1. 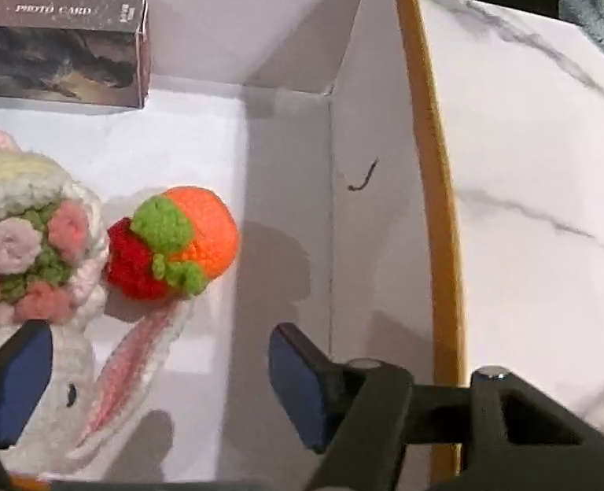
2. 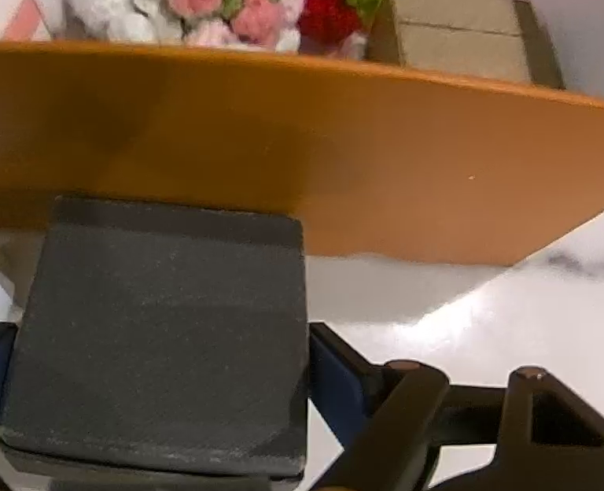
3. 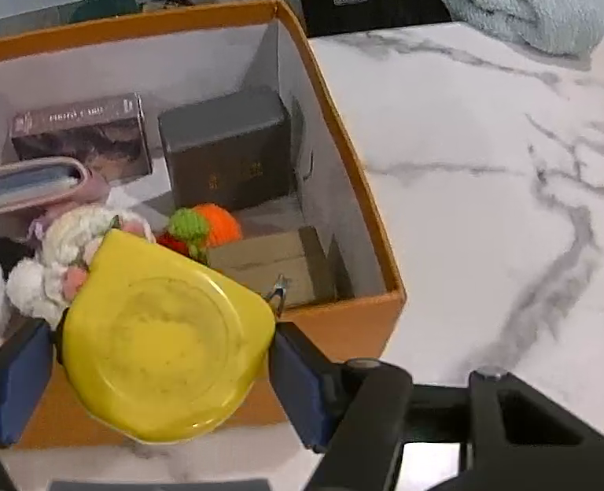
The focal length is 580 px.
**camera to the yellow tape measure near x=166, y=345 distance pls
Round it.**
12 centimeters

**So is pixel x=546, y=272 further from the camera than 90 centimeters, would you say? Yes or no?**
No

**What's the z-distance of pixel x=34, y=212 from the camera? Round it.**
30 centimeters

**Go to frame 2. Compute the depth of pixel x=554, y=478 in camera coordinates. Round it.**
7 centimeters

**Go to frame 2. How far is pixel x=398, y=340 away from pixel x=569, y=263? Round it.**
9 centimeters

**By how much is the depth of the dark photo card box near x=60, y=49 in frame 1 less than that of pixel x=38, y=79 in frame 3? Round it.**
11 centimeters

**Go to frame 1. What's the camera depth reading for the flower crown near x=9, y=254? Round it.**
16 centimeters

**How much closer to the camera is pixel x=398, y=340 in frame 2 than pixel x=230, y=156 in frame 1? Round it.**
5 centimeters

